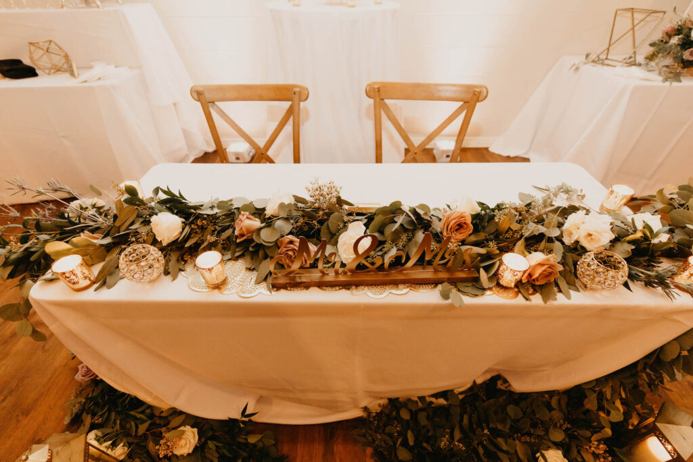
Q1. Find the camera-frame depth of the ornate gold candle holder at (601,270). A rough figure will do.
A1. It's roughly 76 cm from the lens.

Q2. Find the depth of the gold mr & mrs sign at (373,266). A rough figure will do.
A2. It's roughly 79 cm from the lens.

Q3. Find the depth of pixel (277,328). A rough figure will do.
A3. It's roughly 84 cm from the lens.

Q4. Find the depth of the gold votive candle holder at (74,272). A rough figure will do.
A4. It's roughly 77 cm from the lens.

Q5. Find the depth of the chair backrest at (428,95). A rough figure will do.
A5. It's roughly 149 cm from the lens.

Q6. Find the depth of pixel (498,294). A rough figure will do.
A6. It's roughly 79 cm from the lens.

